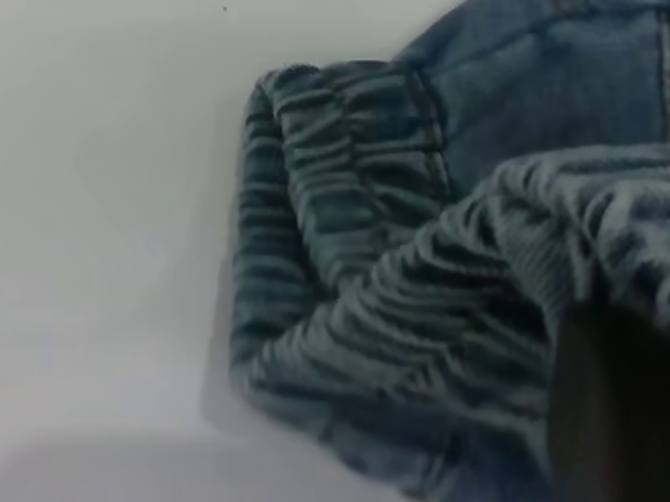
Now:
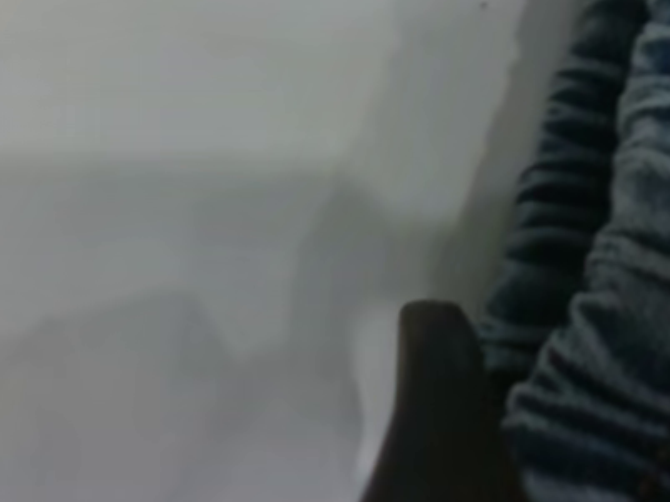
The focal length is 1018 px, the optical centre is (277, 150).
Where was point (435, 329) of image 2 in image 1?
on the gripper
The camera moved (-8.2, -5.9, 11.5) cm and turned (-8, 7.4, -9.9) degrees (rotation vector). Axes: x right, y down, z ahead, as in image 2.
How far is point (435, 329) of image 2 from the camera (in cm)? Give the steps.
In image 1: it moves with the camera, so can't triangulate
Depth by eye ≈ 11.7 cm
